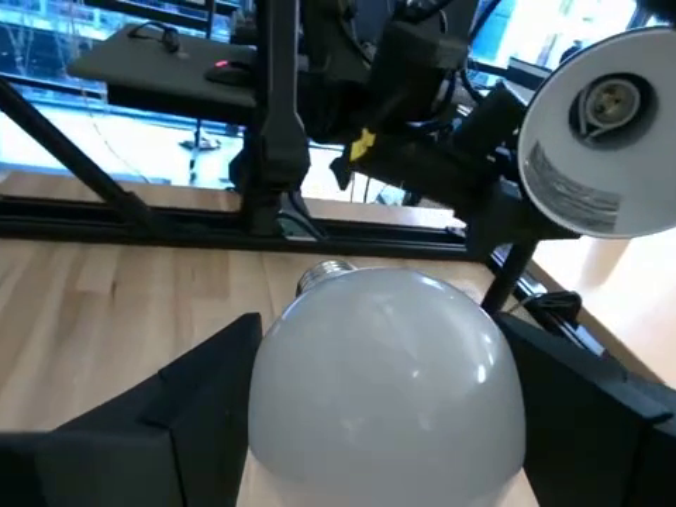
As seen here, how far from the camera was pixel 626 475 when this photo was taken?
6.2cm

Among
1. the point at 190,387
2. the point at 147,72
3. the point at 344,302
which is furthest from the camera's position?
the point at 147,72

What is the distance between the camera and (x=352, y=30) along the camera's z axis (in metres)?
0.428

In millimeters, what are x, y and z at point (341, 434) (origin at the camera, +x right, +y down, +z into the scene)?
(1, 32, 81)

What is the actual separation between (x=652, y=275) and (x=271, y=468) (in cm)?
100.6

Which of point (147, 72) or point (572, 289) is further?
point (147, 72)

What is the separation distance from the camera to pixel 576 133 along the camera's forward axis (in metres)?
0.321

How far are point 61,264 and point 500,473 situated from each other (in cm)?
53.4

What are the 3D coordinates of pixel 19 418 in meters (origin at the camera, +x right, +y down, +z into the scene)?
(-0.237, 0.123, 0.334)

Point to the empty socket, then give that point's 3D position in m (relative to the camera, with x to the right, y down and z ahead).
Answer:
(616, 103), at (0.188, -0.101, 0.309)

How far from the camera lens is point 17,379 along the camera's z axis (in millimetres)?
363

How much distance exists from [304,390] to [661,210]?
0.306m

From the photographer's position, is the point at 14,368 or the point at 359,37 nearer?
the point at 14,368

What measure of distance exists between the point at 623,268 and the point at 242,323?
96.7 cm

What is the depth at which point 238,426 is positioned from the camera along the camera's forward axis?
8.6cm

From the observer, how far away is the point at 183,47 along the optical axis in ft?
3.448

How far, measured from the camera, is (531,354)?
0.278 ft

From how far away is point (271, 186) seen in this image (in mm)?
571
